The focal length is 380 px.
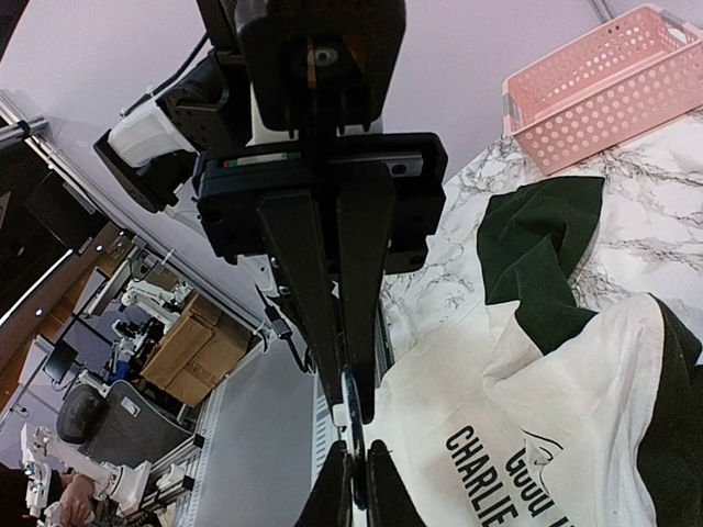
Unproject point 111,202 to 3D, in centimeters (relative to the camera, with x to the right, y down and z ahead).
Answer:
(-51.2, -12.6, 67.5)

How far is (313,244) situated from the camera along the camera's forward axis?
0.120m

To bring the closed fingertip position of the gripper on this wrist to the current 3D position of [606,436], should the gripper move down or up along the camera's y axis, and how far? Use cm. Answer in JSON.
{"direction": "down", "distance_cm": 3.3}

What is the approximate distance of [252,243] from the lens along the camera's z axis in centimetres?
15.4

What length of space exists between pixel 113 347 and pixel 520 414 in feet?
12.762

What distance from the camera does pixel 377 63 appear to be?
80 millimetres

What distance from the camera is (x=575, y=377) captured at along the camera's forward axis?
0.178 m

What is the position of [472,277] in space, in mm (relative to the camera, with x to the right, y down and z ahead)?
(146, 18, 443)

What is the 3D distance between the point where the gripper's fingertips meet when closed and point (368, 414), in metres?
0.018

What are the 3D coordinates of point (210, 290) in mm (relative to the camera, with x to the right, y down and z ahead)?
(-315, 62, 785)

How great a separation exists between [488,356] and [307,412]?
310 millimetres

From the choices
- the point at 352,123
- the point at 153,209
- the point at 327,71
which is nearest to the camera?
the point at 327,71

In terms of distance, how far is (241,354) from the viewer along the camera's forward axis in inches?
34.10

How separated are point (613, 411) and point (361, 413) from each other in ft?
0.439

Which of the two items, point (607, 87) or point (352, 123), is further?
point (607, 87)

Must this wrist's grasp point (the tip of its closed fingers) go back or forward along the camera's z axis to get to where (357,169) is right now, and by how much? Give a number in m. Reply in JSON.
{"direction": "forward", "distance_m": 0.039}

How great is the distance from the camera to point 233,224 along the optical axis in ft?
0.460

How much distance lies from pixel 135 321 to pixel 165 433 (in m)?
2.448

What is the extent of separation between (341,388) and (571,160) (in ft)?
1.477

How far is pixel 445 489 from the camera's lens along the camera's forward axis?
278 mm

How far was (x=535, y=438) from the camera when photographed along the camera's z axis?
21.2cm

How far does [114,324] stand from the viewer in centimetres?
311.2

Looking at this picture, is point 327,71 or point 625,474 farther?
point 625,474

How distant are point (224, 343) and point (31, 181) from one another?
62.9 cm

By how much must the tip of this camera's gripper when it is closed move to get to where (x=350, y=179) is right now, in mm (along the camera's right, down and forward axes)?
(-2, -81, 35)

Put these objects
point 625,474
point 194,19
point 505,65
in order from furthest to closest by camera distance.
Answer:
point 505,65 > point 194,19 > point 625,474

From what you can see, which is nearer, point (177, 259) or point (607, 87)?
point (607, 87)
